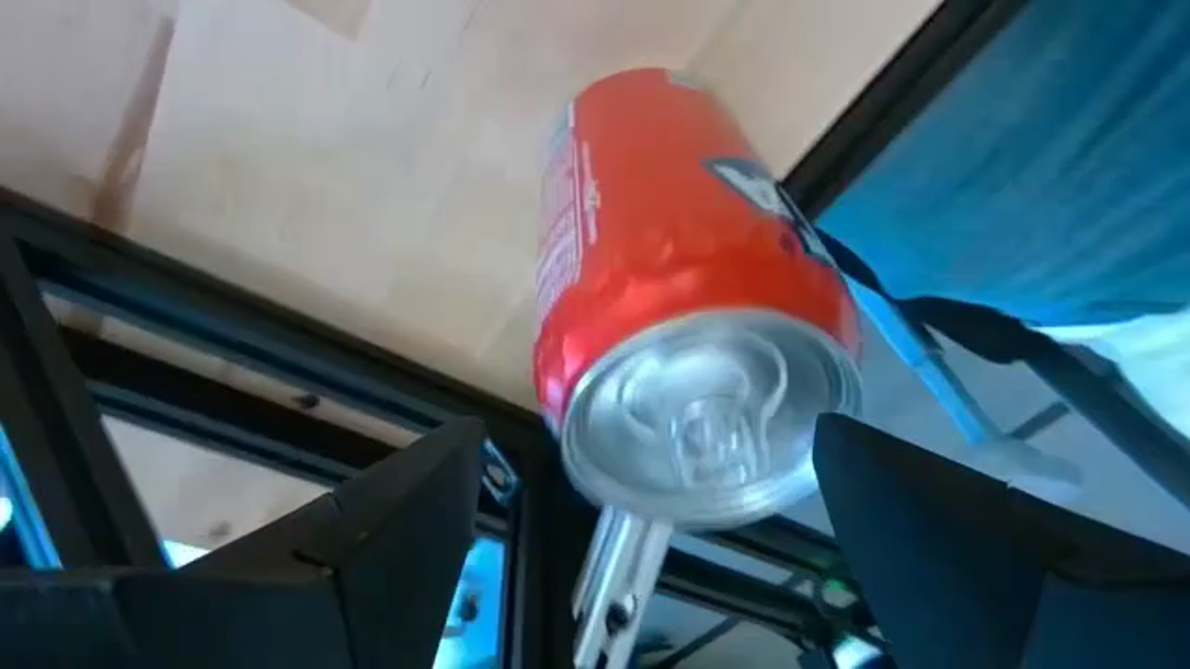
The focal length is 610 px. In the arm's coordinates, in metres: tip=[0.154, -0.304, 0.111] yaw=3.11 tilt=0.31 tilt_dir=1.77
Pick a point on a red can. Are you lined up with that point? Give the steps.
Red can: at (688, 279)
Going straight down, the gripper lands at: (648, 414)
Offset right in the picture ≈ 0.006 m
Offset up in the picture ≈ 0.027 m
Picture right, in the arm's axes = (cos(yaw), sin(yaw)) = (cos(3.11), sin(3.11)) = (-1.000, 0.032)
Picture up, in the arm's axes = (-sin(yaw), cos(yaw)) = (-0.032, -1.000)
Move = offset right × picture right + offset up × picture up = 0.006 × (-1.000, 0.032) + 0.027 × (-0.032, -1.000) = (-0.007, -0.027) m
Target = tip + move = (0.154, -0.304) + (-0.007, -0.027) = (0.147, -0.331) m
Distance to move = √((-0.007)² + (-0.027)²) = 0.028 m
Lined up (within 0.02 m)? 0.028 ≥ 0.02, so no
